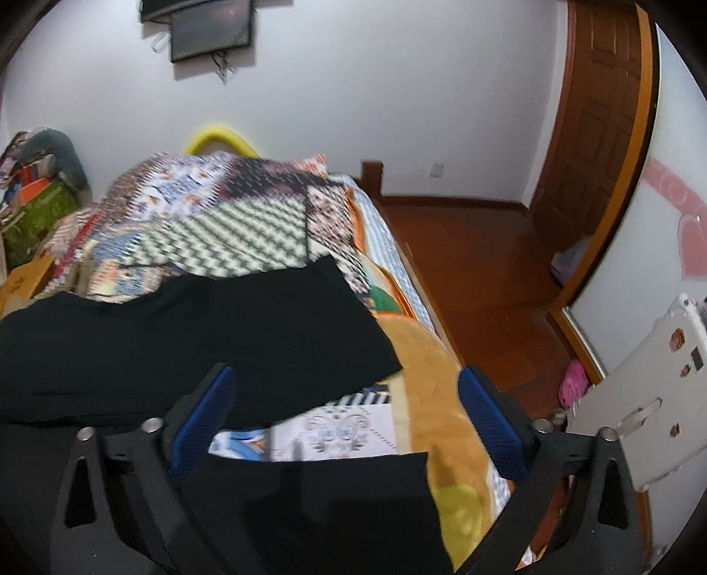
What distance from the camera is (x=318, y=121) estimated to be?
3.892 ft

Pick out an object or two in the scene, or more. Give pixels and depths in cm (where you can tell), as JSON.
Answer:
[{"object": "white stand", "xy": [640, 398]}, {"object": "door", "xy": [592, 132]}, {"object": "pants", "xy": [176, 345], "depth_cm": 21.2}, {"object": "wooden floor", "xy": [477, 265], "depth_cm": 125.3}]

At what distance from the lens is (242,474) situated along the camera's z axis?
0.551 feet

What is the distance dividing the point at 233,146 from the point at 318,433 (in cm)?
139.8

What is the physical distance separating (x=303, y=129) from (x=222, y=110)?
0.436 m

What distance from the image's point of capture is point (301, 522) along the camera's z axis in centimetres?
14.5

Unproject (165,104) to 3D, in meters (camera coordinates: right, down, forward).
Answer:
(-0.902, -0.947, 0.898)

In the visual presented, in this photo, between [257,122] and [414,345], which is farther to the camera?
[257,122]

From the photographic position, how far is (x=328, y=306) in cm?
28.8

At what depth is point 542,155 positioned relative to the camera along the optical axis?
138.6cm

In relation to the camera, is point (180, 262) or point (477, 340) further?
point (477, 340)

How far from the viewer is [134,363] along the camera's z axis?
0.187 meters

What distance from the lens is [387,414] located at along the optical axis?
0.704 ft

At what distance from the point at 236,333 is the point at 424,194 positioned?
5.407ft

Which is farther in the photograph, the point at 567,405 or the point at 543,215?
the point at 543,215

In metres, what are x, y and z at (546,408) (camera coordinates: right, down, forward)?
(0.720, 0.411, 0.717)

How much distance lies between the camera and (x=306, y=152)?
130.0 cm

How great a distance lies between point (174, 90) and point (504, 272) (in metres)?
1.916
